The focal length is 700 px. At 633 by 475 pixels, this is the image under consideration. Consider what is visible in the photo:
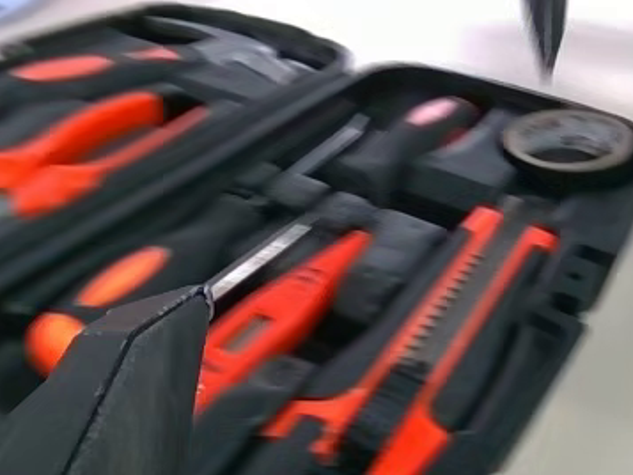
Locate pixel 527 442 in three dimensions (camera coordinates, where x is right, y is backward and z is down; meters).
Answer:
(0.055, -0.176, 0.054)

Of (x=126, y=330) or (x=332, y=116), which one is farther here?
(x=332, y=116)

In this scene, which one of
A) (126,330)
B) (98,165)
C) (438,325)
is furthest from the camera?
(98,165)

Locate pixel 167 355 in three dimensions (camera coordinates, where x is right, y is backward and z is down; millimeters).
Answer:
(-18, -88, 15)

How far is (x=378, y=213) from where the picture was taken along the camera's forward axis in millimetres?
233

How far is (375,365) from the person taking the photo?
0.18m

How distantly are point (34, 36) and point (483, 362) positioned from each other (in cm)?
26.9

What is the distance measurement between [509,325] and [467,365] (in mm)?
23

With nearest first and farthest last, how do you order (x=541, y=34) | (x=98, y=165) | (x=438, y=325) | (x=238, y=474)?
(x=238, y=474) → (x=438, y=325) → (x=98, y=165) → (x=541, y=34)

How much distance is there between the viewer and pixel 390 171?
255 mm

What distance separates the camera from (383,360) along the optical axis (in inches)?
6.99

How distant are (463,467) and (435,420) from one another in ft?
0.05

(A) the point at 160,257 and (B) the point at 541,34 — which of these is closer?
(A) the point at 160,257

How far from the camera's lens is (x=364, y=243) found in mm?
219

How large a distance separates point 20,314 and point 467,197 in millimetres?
147

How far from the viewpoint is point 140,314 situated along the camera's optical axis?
88mm

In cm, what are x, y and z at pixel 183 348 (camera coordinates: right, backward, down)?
(-1.7, -9.5, 1.5)

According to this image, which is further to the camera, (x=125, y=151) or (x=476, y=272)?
(x=125, y=151)

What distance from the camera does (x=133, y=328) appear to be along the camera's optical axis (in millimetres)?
82

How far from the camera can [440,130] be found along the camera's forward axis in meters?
0.28

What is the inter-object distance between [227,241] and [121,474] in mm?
151

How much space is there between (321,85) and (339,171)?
0.225 feet

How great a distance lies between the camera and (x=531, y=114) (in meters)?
0.29
